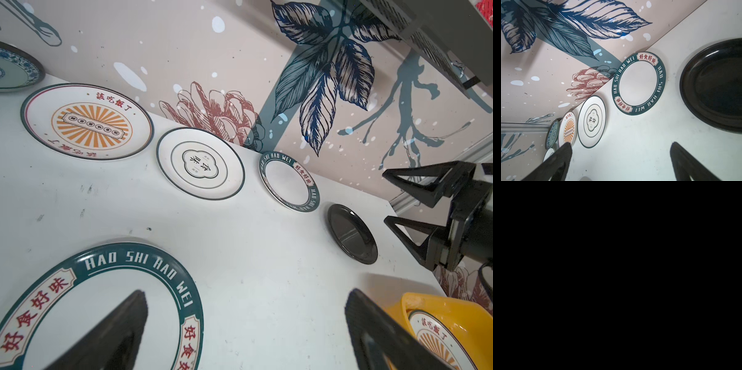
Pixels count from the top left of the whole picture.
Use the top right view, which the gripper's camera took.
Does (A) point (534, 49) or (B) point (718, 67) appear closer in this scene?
(B) point (718, 67)

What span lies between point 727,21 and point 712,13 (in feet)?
0.125

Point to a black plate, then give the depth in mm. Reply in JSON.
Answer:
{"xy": [727, 87], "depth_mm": 180}

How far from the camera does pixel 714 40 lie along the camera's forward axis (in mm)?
212

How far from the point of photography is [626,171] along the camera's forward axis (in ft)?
0.875

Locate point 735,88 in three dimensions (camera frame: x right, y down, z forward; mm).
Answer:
(195, -3, 174)

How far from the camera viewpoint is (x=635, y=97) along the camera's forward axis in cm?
30.8

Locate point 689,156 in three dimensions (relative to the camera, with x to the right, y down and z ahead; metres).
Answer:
(0.049, 0.045, 0.074)

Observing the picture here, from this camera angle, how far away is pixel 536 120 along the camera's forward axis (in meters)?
0.584

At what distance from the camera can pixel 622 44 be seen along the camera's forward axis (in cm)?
31.3

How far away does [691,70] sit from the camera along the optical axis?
0.694 ft

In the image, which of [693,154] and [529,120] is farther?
[529,120]

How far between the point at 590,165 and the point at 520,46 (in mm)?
394

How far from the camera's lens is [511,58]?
10.84 inches

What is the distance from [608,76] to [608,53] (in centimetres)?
10.0

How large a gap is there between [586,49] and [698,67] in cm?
28.9

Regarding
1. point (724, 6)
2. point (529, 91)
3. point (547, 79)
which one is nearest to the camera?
point (724, 6)

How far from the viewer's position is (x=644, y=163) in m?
0.243
